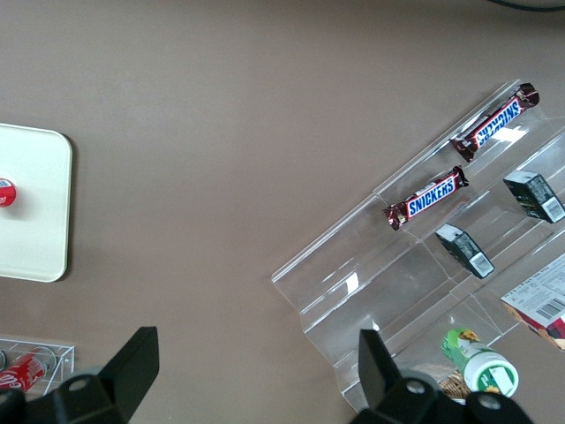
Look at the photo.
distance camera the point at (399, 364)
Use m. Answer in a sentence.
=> The camera is separated from the point at (399, 364) by 0.595 metres.
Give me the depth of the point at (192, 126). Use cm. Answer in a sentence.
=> The point at (192, 126) is at a depth of 58.8 centimetres.
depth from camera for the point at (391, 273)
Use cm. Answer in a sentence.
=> The point at (391, 273) appears at a camera distance of 61.2 centimetres.
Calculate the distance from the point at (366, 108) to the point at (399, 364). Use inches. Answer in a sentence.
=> From the point at (366, 108) to the point at (399, 364) it is 17.1 inches.
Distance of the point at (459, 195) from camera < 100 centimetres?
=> Yep.
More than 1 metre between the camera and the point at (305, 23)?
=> Nope.
